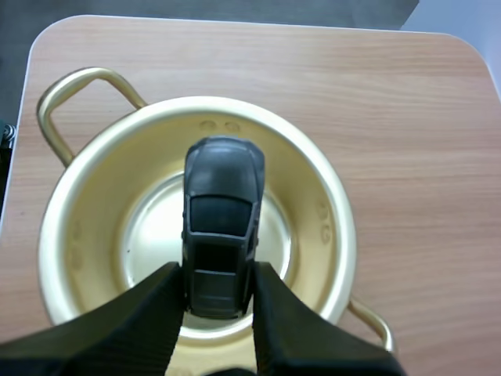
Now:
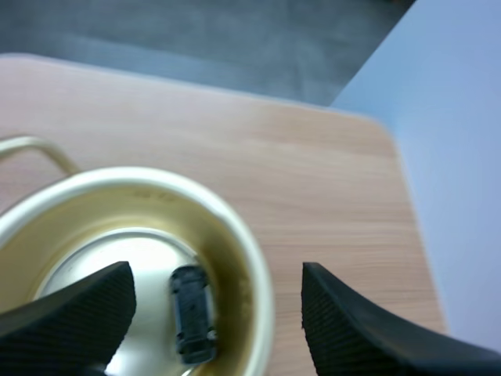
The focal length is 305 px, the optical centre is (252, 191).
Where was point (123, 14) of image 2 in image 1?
[148, 12]
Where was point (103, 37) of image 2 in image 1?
hidden
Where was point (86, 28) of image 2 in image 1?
hidden
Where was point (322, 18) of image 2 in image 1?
out of view
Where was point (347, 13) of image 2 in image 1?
out of view
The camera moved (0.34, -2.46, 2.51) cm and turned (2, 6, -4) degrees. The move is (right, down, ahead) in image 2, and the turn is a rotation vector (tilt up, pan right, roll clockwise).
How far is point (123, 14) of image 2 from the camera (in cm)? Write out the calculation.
In image 1: (148, 12)
Lens distortion: small
With the camera's turn undone = (148, 12) rotated by (-2, -6, 4) degrees = (126, 11)
Shift in x = 126 - 123 = 3 px, too small to triangulate
Depth ≈ 112.7 cm
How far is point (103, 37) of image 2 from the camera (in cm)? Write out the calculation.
In image 1: hidden, so can't triangulate
Depth ≈ 107.5 cm
